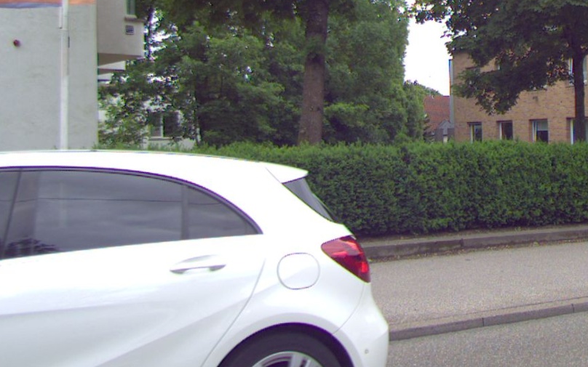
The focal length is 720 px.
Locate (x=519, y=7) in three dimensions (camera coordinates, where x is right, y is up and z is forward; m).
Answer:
(3.75, 2.82, 11.40)

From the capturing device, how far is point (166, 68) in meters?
31.9

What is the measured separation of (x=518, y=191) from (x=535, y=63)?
834cm

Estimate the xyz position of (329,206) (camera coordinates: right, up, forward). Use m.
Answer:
(0.18, -0.11, 3.48)

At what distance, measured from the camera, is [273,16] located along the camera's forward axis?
15.9 metres

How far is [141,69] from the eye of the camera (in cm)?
3318

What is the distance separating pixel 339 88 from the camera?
124ft

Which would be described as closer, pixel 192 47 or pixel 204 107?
pixel 204 107

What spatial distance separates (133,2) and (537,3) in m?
26.4

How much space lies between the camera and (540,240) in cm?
987

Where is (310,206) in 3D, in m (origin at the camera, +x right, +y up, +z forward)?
(0.09, -0.11, 3.51)

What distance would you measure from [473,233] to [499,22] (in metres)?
4.06

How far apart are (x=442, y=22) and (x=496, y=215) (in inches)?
400

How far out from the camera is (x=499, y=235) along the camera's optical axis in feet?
31.9

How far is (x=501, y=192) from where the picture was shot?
1010 centimetres

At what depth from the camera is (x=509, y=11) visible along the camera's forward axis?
1166 centimetres

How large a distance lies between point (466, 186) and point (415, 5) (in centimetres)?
1057

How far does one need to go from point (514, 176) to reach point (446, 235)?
4.65 ft

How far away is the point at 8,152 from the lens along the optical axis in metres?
17.1
